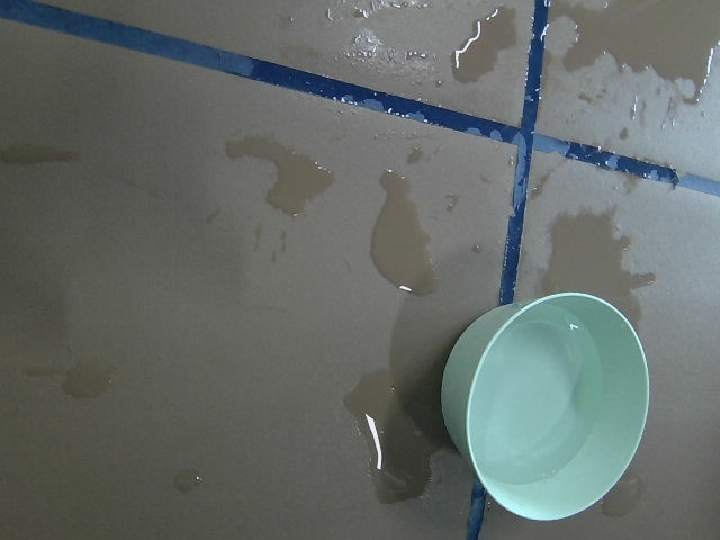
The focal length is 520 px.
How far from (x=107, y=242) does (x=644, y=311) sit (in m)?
0.325

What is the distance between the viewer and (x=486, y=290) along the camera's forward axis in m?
0.302

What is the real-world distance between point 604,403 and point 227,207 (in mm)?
240

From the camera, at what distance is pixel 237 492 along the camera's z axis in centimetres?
25.6

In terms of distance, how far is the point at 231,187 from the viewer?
247 mm

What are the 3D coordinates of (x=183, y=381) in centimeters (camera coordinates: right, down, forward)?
(-8.2, 5.1, 24.4)

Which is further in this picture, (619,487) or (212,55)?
(619,487)

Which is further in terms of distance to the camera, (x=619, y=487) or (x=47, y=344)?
(x=619, y=487)

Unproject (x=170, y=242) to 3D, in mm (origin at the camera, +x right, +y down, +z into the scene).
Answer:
(-86, -14, 238)

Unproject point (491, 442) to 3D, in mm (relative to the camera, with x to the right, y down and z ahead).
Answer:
(74, 96, 296)

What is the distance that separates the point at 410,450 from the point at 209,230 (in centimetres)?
16.0

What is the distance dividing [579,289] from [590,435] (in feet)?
0.288

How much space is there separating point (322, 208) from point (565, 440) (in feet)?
0.652

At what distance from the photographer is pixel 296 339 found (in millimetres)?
262

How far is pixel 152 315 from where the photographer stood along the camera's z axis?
0.777 ft

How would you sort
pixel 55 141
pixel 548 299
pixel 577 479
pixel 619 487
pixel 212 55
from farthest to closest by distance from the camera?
1. pixel 619 487
2. pixel 577 479
3. pixel 548 299
4. pixel 212 55
5. pixel 55 141

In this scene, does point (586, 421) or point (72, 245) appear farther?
point (586, 421)

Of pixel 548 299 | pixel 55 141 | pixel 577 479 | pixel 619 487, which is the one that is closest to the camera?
pixel 55 141

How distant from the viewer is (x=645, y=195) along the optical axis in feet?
1.126

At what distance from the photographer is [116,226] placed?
23.0 centimetres

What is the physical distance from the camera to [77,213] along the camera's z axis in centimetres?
22.4

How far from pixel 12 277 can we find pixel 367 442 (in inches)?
7.23

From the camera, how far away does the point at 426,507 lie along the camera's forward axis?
29.5 centimetres
